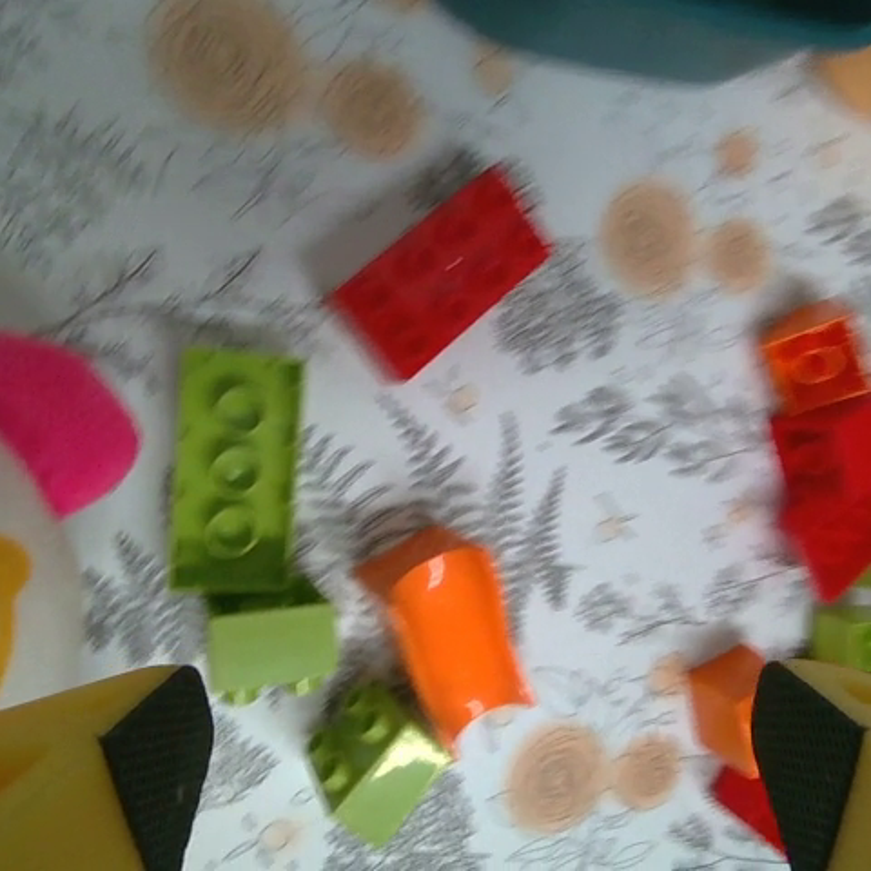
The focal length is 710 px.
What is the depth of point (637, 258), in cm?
25.0
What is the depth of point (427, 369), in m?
0.220
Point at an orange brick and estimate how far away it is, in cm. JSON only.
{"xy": [458, 636], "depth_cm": 20.2}
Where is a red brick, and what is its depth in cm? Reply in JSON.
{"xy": [440, 273], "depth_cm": 20.0}
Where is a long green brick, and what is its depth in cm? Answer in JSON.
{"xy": [234, 469], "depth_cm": 18.8}
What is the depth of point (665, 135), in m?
0.252
